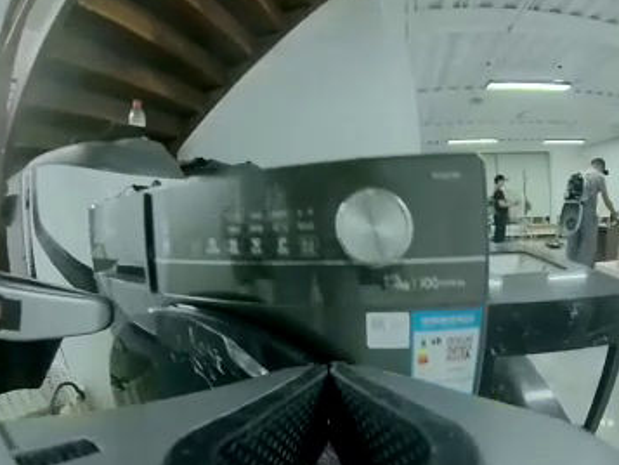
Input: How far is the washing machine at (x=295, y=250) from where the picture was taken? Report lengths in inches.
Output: about 9.8 in
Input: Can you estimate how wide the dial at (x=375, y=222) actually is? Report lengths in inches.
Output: about 2.6 in
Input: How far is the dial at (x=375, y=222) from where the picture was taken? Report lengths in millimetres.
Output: about 218 mm
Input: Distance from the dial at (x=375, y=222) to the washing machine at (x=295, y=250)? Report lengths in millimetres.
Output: about 82 mm
